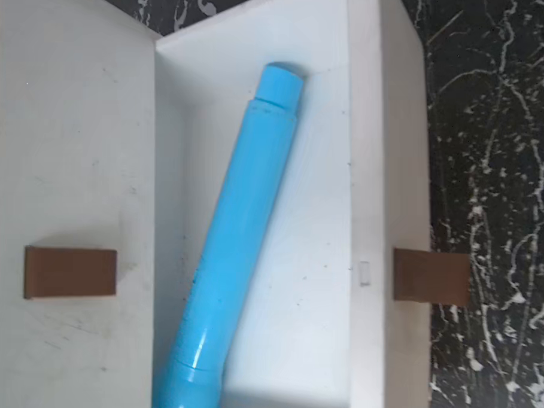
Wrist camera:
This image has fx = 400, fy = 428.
Question: Camera distance of point (74,337) (mm)?
Answer: About 179 millimeters.

Question: Depth estimate for point (316,303), please. I need it in mm.
Answer: About 235 millimeters.

Question: what is distance of point (77,79) to the camera
I need it in mm.
Answer: About 196 millimeters.

Question: Point (379,162) and point (321,85): which one is nearer to the camera?
Answer: Point (379,162).

Question: Could you estimate how far point (523,24) is from the camera (mm)?
Answer: About 264 millimeters.

